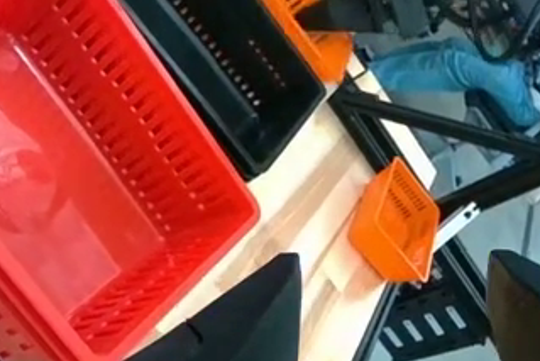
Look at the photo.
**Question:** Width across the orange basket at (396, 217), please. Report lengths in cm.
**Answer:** 13.0

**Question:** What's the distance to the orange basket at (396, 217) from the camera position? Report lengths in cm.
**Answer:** 80.7

